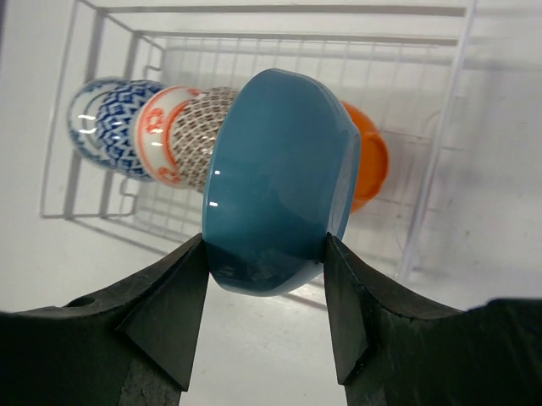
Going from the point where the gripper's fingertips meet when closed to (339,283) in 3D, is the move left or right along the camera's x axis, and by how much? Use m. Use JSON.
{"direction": "right", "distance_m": 0.026}

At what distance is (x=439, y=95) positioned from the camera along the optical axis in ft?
1.15

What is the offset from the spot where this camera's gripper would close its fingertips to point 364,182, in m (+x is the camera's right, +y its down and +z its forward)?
(0.077, -0.034, 0.127)

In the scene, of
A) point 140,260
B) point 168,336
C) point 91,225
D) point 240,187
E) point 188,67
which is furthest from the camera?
point 91,225

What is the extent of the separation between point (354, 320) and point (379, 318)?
2.1cm

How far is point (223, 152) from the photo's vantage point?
12.2 centimetres

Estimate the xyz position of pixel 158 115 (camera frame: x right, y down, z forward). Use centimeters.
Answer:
(-11.5, -8.3, 32.2)

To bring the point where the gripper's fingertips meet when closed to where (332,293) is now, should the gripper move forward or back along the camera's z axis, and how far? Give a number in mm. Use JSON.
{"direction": "back", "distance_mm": 26}

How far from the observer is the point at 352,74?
1.265 ft

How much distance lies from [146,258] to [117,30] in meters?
0.36

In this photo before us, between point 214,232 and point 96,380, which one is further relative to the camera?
point 214,232

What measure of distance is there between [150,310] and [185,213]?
40.5 centimetres

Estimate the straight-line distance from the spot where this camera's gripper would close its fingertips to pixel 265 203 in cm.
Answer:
3.1

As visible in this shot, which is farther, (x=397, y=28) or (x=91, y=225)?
(x=91, y=225)

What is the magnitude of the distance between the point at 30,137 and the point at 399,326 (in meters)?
0.74

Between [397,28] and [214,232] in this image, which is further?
[397,28]

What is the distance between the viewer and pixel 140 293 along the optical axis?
8.2cm

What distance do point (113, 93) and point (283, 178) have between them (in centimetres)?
31.2

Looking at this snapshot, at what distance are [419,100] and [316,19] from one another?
16.1 cm

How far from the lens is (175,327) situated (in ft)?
0.33

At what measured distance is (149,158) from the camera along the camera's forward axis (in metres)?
0.33

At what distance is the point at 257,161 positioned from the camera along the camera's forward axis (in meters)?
0.12

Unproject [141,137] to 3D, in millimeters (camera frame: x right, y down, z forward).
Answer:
(-136, -63, 329)

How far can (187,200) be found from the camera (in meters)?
0.47

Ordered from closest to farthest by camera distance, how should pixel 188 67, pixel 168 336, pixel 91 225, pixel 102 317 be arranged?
pixel 102 317
pixel 168 336
pixel 188 67
pixel 91 225

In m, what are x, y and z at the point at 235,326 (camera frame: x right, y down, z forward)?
(-0.056, 0.168, 0.442)

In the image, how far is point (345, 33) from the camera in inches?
15.25
